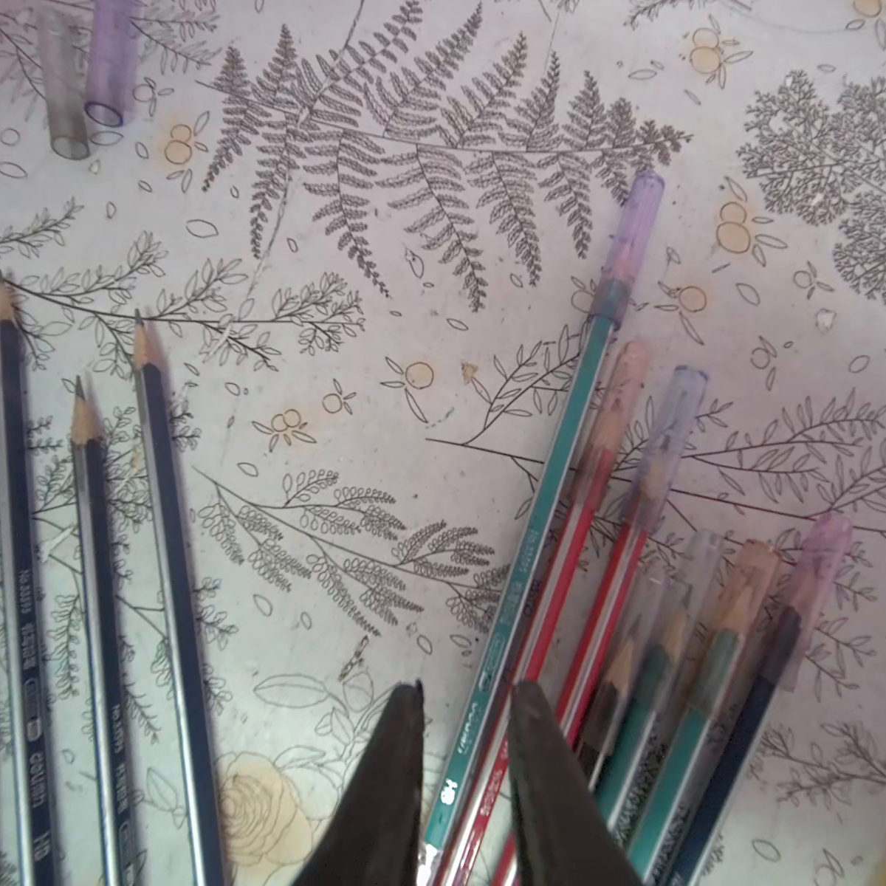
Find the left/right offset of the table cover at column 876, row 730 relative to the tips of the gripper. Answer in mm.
Right by 115 mm.
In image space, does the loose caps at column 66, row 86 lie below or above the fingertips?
Above.
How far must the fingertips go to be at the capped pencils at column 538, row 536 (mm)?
54 mm.
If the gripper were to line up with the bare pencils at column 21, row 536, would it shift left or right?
Left.
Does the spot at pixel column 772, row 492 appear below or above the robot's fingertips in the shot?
Above.
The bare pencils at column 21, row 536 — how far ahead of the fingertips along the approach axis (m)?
0.051 m.
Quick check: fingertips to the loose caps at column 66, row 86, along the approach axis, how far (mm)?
133 mm.
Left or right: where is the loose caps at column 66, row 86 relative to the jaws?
Left.
